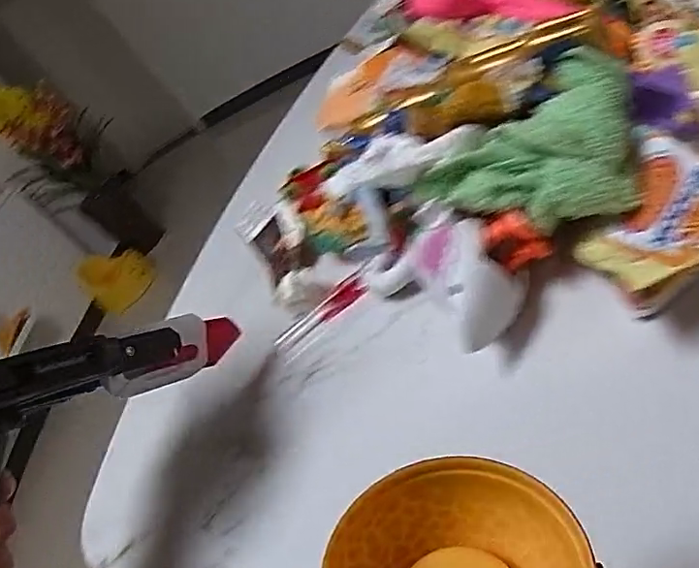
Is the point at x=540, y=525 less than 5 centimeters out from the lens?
No.
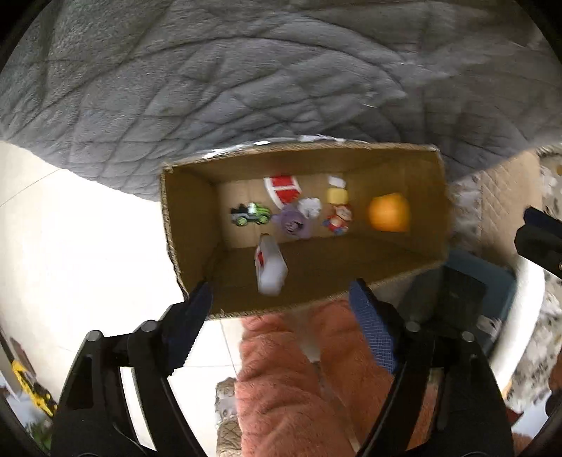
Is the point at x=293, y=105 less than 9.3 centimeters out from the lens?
No.
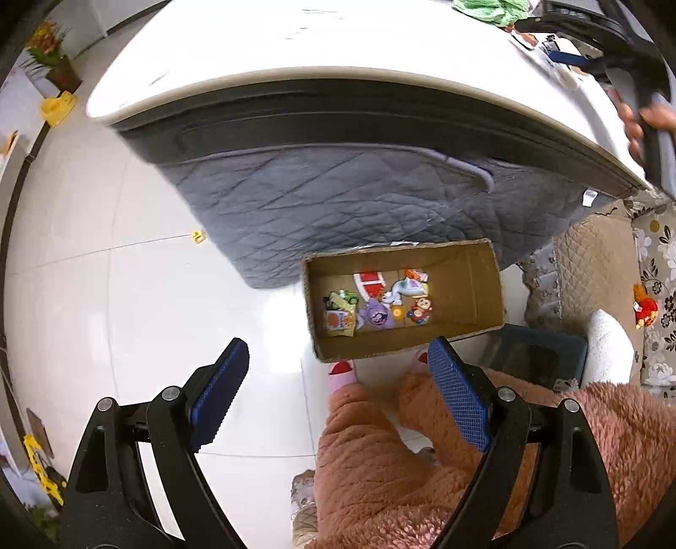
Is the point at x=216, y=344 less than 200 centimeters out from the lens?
Yes.
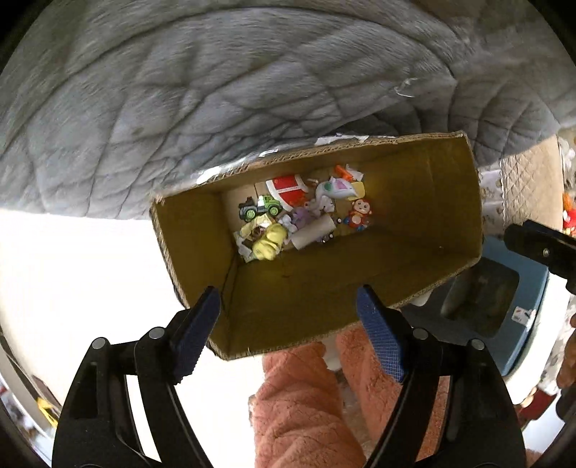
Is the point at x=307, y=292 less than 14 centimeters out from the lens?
No.
